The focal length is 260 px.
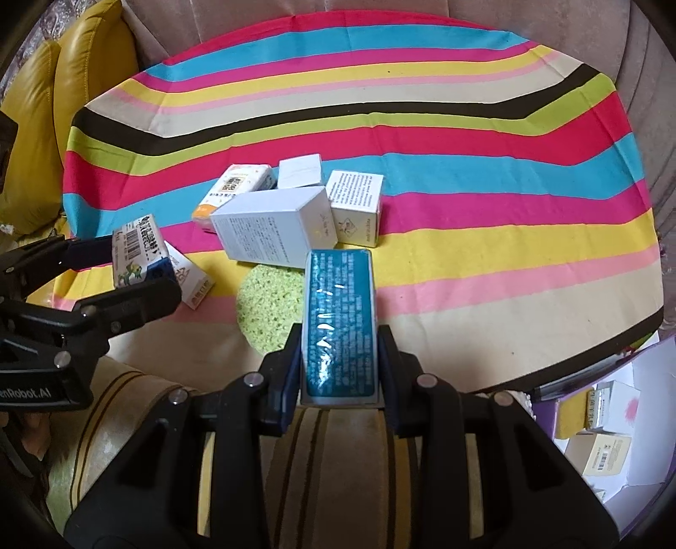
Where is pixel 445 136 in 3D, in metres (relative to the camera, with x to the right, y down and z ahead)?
(0.128, -0.157, 0.272)

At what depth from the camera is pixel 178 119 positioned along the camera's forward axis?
1.147 feet

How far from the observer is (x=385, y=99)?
1.100 feet

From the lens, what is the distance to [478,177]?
230 millimetres

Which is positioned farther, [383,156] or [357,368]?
[383,156]

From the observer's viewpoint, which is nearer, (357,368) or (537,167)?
(357,368)

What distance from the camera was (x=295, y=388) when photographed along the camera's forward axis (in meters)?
0.084

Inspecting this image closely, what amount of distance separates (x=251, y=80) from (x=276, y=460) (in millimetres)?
538

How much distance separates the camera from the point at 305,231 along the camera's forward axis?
0.465ft

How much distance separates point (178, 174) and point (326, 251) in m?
0.301

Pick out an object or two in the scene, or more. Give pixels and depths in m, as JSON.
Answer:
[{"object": "green sponge", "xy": [271, 303], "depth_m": 0.163}, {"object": "teal foil-wrapped box", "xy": [340, 321], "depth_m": 0.102}]

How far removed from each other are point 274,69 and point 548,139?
48.6 centimetres

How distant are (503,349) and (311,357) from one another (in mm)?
133

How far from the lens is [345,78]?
0.368m

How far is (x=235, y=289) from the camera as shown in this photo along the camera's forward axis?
18.9cm

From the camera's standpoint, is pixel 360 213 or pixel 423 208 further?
pixel 423 208

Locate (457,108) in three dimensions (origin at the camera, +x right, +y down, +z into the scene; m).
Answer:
(0.177, -0.238, 0.314)

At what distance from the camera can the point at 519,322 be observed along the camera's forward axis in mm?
153
